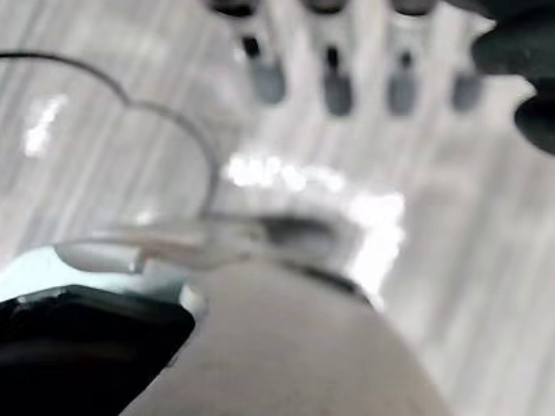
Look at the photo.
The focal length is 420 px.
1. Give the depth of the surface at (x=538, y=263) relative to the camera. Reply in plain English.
The photo places the surface at (x=538, y=263) at a depth of 56.4 centimeters.
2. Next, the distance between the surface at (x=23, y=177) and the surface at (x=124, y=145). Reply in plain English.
The vector from the surface at (x=23, y=177) to the surface at (x=124, y=145) has a length of 13.1 centimeters.
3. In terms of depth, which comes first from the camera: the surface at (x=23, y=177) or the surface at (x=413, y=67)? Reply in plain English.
The surface at (x=23, y=177) and the surface at (x=413, y=67) differ in depth, and the closer of them is the surface at (x=413, y=67).
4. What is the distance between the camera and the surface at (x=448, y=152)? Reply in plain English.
Looking through the camera, the surface at (x=448, y=152) is about 56.1 centimeters away.
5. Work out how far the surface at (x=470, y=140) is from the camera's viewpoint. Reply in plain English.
The estimated depth of the surface at (x=470, y=140) from the camera is 55.8 centimeters.
